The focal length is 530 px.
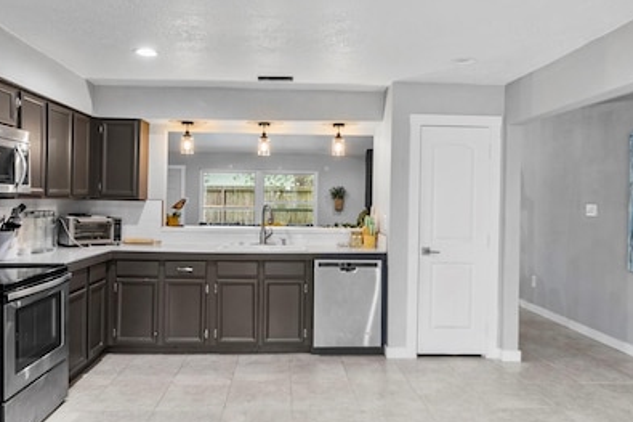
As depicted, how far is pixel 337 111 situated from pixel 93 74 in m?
2.13

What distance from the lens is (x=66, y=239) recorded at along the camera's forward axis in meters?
4.68

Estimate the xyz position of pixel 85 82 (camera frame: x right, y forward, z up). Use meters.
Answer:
(-2.04, 4.68, 1.13)

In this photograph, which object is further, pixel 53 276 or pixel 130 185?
pixel 130 185

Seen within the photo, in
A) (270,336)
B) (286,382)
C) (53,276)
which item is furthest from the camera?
(270,336)

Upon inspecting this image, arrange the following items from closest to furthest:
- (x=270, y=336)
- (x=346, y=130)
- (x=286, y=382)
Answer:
1. (x=286, y=382)
2. (x=270, y=336)
3. (x=346, y=130)

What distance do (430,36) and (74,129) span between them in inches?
118

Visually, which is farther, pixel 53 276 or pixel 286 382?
pixel 286 382

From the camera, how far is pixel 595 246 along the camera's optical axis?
5.26m

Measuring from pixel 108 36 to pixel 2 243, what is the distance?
1652mm

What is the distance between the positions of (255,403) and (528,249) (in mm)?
4382

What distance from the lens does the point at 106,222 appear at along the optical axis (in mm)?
4943

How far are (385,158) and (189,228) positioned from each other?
206 centimetres

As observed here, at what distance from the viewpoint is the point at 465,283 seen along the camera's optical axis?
15.4ft

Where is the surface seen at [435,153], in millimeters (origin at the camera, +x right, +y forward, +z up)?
(1030, 4657, 502)

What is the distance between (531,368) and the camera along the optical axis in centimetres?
439

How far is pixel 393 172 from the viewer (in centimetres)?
463

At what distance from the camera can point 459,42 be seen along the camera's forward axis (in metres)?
3.44

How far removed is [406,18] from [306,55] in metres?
0.94

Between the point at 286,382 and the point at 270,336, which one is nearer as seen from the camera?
the point at 286,382

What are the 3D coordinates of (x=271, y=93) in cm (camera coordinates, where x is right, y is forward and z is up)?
(-42, 493, 108)

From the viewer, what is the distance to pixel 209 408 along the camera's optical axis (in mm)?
3424

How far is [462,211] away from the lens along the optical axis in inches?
184
